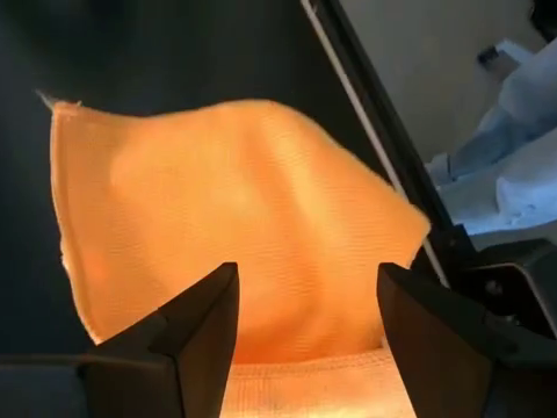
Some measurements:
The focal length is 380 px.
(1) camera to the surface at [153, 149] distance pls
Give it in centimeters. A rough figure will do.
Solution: The surface at [153, 149] appears at a camera distance of 18 cm.
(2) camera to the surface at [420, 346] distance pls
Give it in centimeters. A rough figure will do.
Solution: The surface at [420, 346] appears at a camera distance of 8 cm.
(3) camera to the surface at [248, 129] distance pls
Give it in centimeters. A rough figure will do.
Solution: The surface at [248, 129] appears at a camera distance of 19 cm.
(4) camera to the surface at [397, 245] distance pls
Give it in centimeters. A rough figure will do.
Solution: The surface at [397, 245] appears at a camera distance of 17 cm.
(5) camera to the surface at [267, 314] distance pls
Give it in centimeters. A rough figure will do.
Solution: The surface at [267, 314] appears at a camera distance of 16 cm.
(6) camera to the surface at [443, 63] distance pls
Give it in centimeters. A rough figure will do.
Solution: The surface at [443, 63] appears at a camera distance of 124 cm.
